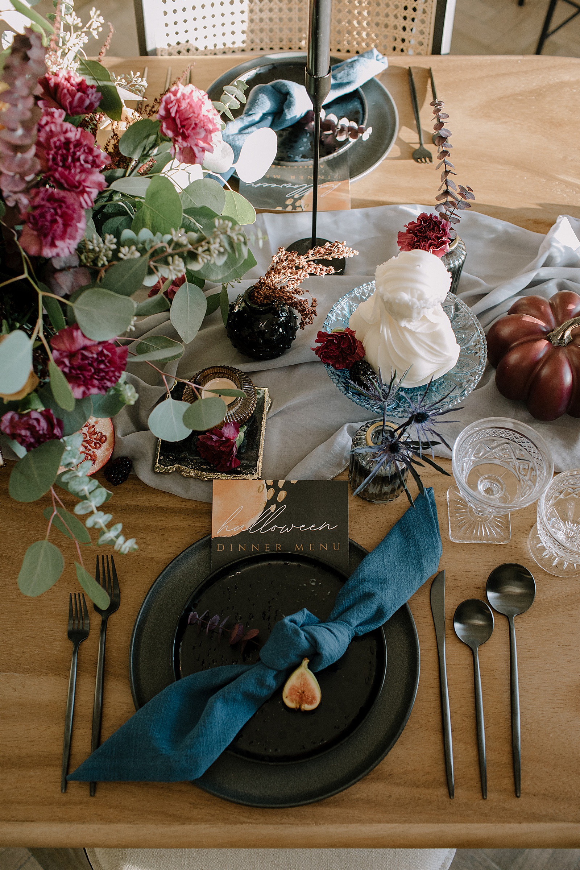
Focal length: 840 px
Q1. What would a ruler say the black dinner fork at x=103, y=636 is, lengthwise in inches?
A1. around 8.9 in

Q2. What would a ruler say the black spoon at x=511, y=604 is, lengthwise in inches?
A2. around 8.6 in

Q3. What would a ruler say the blue linen napkin at x=245, y=686 is, lengthwise in inches?
A3. around 14.6 in

Q4. What would a ruler say the black knife at x=443, y=670 is, lengthwise in inches?
A4. around 8.1 in

Q5. From the camera, how far is the dark ceramic plate at x=255, y=760 in inches?
A5. around 27.8 in

Q6. Set the gripper width for the dark ceramic plate at x=255, y=760: how wide is it in inches?
A6. around 9.6 in

